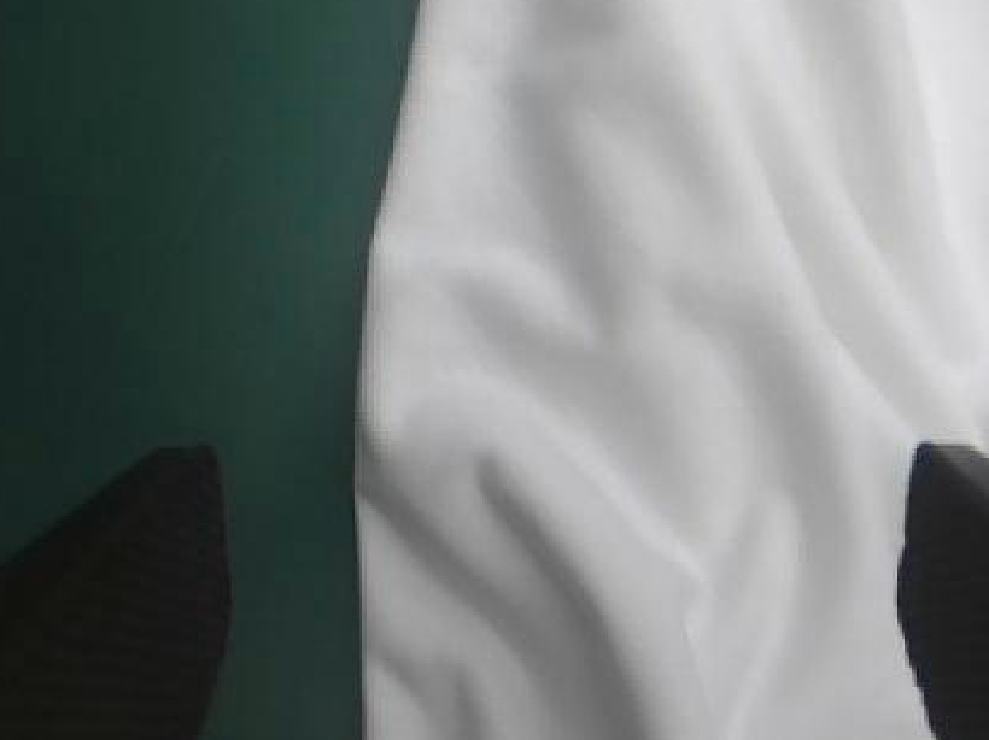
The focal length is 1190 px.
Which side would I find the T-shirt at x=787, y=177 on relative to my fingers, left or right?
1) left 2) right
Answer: 2
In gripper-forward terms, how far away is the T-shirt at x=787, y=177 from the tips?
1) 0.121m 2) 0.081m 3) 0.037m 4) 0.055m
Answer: 1
